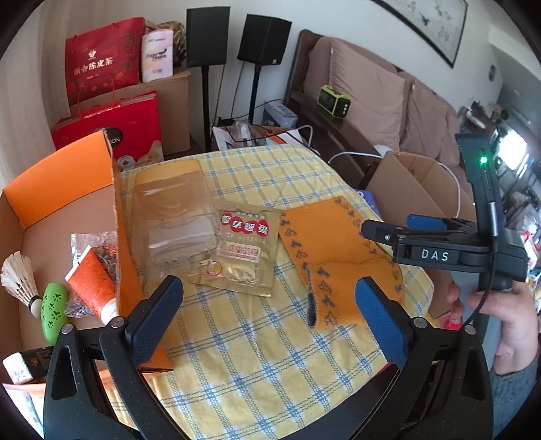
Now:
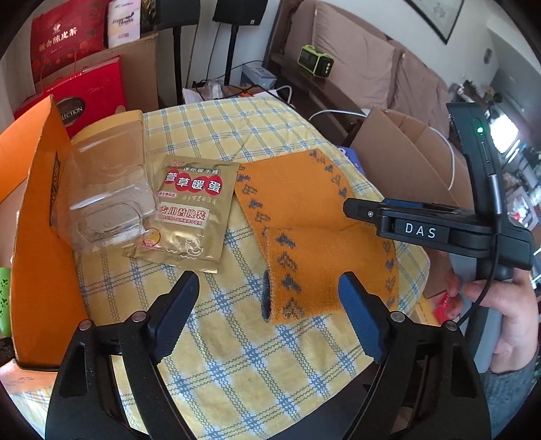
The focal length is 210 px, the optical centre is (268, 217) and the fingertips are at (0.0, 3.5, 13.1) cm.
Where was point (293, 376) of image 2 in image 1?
[326, 373]
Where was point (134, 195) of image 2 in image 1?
[198, 234]
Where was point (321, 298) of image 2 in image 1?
[348, 311]
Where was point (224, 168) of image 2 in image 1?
[269, 214]
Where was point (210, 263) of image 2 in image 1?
[264, 289]
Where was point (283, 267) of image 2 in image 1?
[322, 291]
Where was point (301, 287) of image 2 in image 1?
[335, 304]
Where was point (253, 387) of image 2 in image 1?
[296, 382]
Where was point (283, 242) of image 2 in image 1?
[321, 273]
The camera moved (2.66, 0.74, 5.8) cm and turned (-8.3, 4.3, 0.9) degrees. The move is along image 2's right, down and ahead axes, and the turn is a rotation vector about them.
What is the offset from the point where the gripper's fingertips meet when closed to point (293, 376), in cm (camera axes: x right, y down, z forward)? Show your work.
In image 1: (326, 373)
Lens distortion: too large to triangulate
Estimated depth ≈ 12.3 cm
Right of the camera ≈ 1.9 cm
Down from the camera ≈ 11.8 cm
Offset = (right, down, depth) - fingertips = (1.9, 11.8, 12.3) - (0.0, 3.5, 13.1) = (1.9, 8.3, -0.8) cm
Between the fingers? no
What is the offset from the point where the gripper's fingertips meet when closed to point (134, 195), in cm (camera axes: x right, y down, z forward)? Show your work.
In image 1: (198, 234)
Lens distortion: too large to triangulate
Estimated depth ≈ 13.9 cm
Right of the camera ≈ -10.5 cm
Down from the camera ≈ -1.7 cm
Offset = (right, down, depth) - fingertips = (-10.5, -1.7, 13.9) - (0.0, 3.5, 13.1) = (-10.5, -5.2, 0.8) cm
Between the fingers? no
